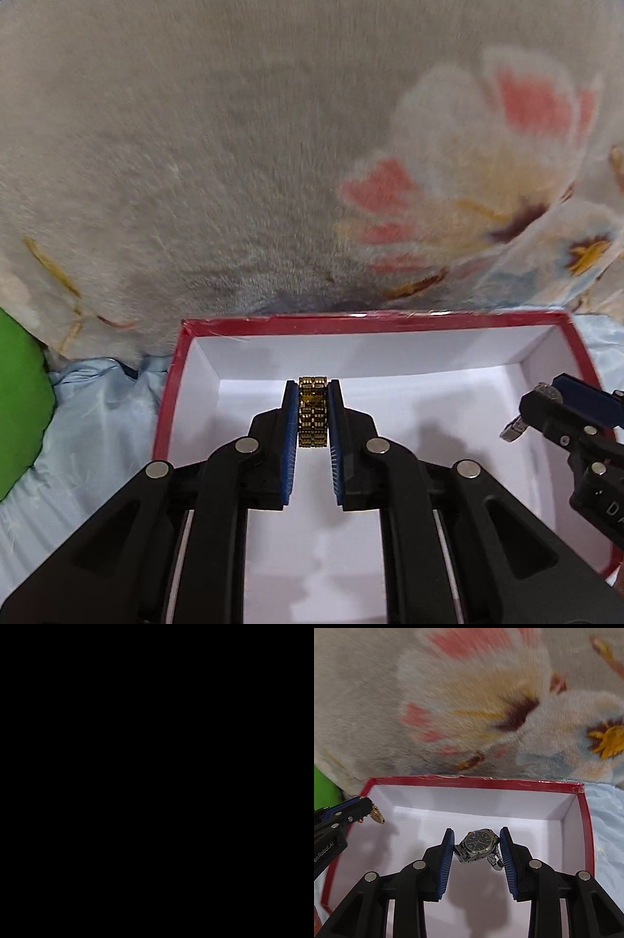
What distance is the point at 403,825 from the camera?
0.286 meters

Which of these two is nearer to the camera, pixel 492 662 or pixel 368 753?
pixel 492 662

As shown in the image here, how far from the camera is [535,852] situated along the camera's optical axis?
8.02 inches

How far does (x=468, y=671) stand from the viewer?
0.128 m

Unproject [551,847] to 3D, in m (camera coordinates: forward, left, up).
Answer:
(0.201, -0.115, -0.090)

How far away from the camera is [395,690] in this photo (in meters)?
0.152

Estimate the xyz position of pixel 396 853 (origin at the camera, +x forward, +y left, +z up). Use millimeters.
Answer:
(251, 127, -120)

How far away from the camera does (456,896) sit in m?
0.188

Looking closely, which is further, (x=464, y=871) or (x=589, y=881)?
(x=464, y=871)

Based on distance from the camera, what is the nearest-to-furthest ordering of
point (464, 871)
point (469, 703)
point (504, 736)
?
1. point (469, 703)
2. point (504, 736)
3. point (464, 871)

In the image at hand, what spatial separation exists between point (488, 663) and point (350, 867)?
0.334 meters

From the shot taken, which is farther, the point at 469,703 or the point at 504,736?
the point at 504,736

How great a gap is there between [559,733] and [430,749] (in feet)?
0.560

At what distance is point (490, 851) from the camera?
121 mm

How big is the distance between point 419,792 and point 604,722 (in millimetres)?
263

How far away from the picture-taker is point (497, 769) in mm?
241

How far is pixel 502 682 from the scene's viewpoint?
0.433 feet

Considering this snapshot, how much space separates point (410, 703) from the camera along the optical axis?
166 mm

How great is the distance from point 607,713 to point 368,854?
0.405 metres

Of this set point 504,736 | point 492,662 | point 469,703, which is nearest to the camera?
point 492,662

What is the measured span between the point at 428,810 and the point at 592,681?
30.0 cm

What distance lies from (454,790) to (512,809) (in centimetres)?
8.3

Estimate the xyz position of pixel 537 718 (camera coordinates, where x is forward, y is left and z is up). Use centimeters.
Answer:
(15.7, -7.1, 7.0)
